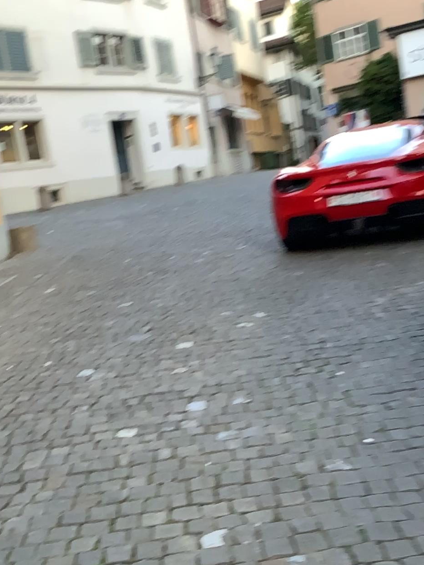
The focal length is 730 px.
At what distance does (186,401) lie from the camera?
157 inches

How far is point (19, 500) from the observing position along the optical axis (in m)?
3.06

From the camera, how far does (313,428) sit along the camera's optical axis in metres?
3.38

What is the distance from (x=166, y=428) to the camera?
3.63 meters

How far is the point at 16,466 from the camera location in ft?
11.2

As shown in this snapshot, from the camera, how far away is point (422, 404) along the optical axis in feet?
11.4

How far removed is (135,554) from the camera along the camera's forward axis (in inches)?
99.1

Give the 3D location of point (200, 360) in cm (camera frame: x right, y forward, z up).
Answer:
(-7, 467, -50)

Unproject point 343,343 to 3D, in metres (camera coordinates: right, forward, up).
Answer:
(0.82, 4.55, -0.38)

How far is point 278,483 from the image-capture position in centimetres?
290

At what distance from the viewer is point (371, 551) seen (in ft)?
7.80
